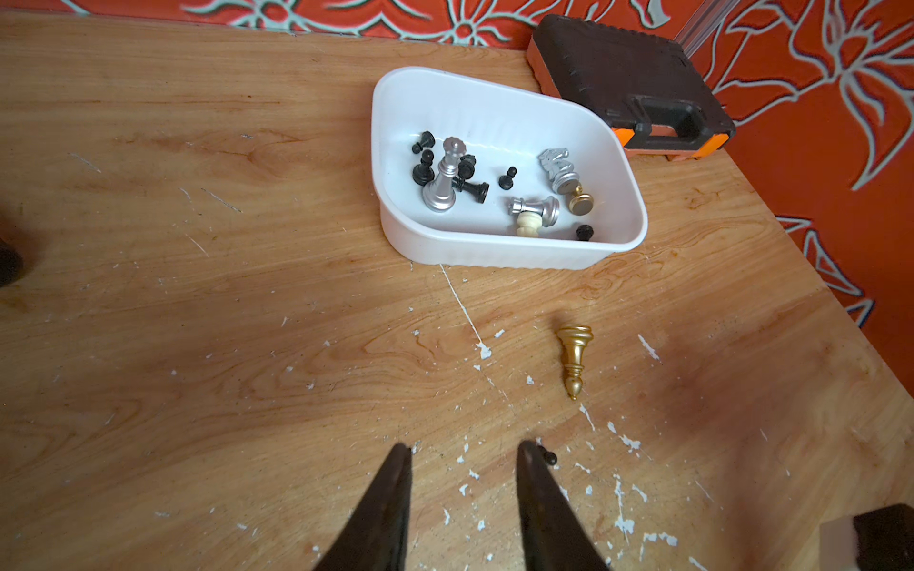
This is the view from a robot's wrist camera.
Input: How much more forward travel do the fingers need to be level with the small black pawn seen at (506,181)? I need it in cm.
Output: 27.7
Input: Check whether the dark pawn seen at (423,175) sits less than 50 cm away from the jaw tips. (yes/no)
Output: Yes
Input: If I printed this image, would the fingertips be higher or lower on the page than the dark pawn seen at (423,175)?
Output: Lower
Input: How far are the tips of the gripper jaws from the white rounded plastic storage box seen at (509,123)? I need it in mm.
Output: 315
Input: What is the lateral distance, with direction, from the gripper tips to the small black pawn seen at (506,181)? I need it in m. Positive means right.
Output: 0.046
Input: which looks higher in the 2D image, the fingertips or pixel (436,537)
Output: The fingertips
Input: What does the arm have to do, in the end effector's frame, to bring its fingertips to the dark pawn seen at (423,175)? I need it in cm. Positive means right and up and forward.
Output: -3.6, 3.2, 24.5
